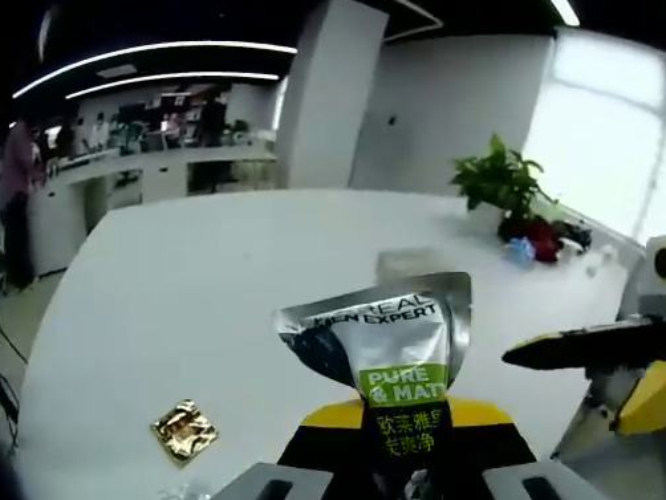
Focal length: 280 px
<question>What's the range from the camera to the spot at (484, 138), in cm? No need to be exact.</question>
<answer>Approximately 215 centimetres.</answer>
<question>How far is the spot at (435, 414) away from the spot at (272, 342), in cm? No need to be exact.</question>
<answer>The distance is about 30 centimetres.</answer>
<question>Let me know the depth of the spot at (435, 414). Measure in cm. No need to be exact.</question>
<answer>Approximately 9 centimetres.</answer>
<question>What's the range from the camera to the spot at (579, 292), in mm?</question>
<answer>The camera is 602 millimetres from the spot at (579, 292).</answer>
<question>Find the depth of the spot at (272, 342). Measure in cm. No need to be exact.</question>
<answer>Approximately 36 centimetres.</answer>
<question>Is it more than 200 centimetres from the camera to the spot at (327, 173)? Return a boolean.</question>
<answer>True</answer>
